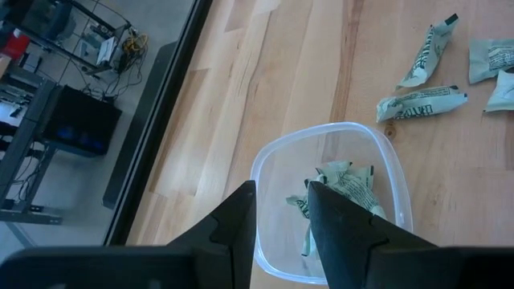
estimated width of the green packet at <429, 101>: 0.7 in.
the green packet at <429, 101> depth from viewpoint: 6.6 in.
